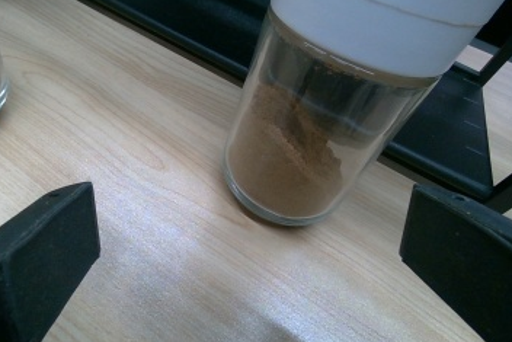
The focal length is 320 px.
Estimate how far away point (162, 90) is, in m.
0.198
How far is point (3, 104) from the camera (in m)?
0.150
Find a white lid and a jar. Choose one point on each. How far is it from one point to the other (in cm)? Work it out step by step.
White lid: pixel (402, 35), depth ~ 7.6 cm
Jar: pixel (357, 53), depth ~ 8.1 cm
Offset across the image ~ 0.9 cm
Depth offset = 8.1 - 7.6 = 0.5 cm
Total distance = sqrt(offset across the image**2 + depth offset**2) = sqrt(0.9**2 + 0.5**2) = 1.0 cm
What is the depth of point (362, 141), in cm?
10.6
